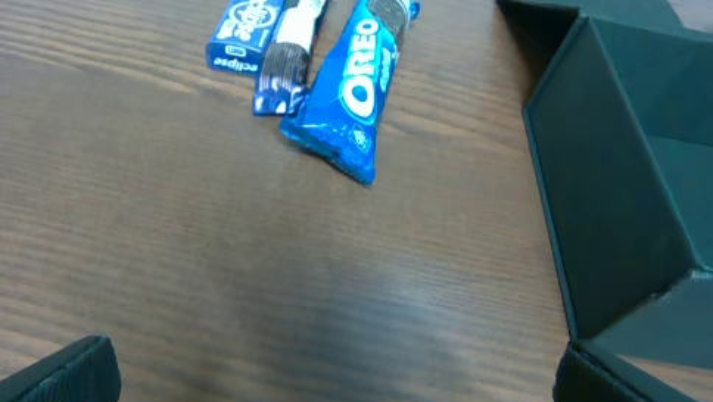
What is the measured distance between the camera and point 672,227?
0.651 feet

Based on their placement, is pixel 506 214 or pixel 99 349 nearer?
pixel 99 349

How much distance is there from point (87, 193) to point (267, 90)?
0.117 m

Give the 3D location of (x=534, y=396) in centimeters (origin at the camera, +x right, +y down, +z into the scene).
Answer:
(8.2, 9.0, 22.5)

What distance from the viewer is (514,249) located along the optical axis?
10.82 inches

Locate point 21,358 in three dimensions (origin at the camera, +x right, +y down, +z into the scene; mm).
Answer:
(-138, 65, 189)

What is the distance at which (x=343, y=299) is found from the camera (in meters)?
0.235

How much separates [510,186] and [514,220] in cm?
2.7

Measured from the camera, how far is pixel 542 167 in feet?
1.028

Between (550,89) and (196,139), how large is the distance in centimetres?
23.0

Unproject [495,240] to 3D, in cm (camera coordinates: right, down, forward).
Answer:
(7.9, 2.2, 27.6)

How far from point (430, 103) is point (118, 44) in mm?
218

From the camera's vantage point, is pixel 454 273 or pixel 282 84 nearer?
pixel 454 273

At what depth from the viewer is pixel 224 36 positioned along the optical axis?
0.998 feet

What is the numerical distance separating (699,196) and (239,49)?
1.053 feet

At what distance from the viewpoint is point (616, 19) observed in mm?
296

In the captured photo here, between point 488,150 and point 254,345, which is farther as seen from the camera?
point 488,150

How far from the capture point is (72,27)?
0.316 m

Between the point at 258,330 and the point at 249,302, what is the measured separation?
1.5 cm

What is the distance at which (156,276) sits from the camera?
222 millimetres

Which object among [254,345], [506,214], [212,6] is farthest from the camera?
[212,6]

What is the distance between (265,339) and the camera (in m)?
0.215

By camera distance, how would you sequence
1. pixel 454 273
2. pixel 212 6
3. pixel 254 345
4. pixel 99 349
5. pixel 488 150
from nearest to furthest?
pixel 99 349, pixel 254 345, pixel 454 273, pixel 488 150, pixel 212 6
